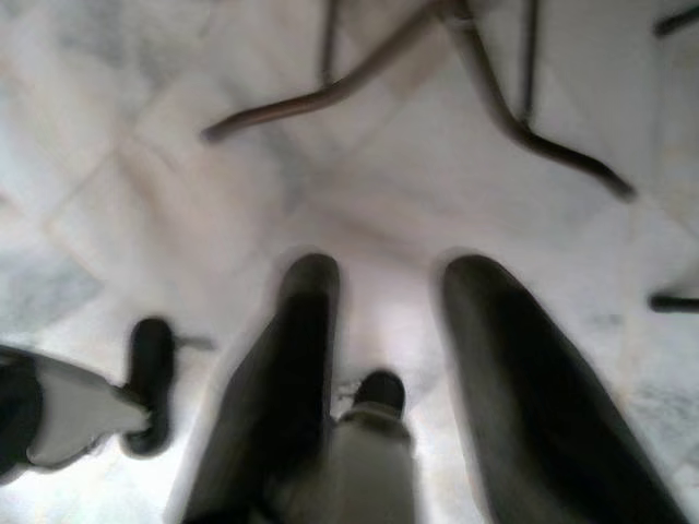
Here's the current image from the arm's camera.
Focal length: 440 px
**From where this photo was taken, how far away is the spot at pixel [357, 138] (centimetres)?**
Around 68.6 centimeters

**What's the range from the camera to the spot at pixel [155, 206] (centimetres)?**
Around 67.7 centimeters

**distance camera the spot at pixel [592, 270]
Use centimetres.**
Around 66.0 centimeters

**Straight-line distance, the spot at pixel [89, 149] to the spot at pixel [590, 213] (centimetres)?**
Around 77.1 centimeters

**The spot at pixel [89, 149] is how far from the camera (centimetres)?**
Around 69.1 centimeters

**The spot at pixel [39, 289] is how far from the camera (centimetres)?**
Around 66.4 centimeters

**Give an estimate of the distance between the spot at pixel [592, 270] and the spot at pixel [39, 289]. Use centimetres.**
Around 81.9 centimeters

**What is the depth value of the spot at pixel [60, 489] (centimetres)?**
Around 64.4 centimeters

